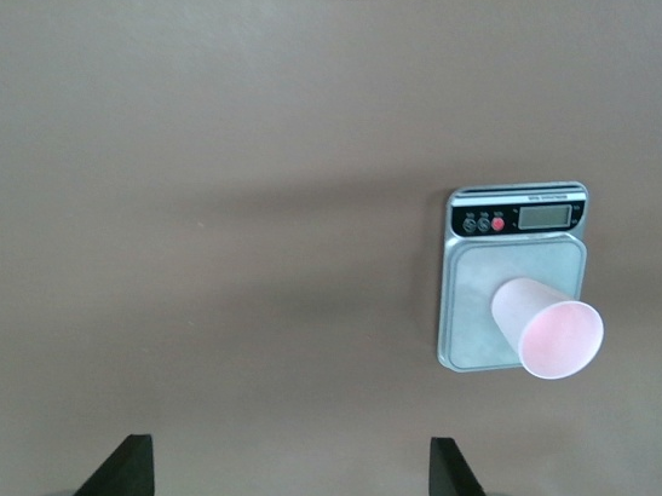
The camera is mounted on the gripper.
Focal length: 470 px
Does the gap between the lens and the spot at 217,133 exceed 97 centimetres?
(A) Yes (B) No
B
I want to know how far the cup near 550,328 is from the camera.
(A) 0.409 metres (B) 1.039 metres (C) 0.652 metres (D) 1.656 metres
A
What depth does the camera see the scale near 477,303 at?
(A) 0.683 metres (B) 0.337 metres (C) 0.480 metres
C
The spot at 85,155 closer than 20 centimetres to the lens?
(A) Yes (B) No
B
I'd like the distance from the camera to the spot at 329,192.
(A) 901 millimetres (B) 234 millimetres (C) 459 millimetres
C
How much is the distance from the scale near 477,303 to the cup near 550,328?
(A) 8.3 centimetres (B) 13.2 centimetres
A
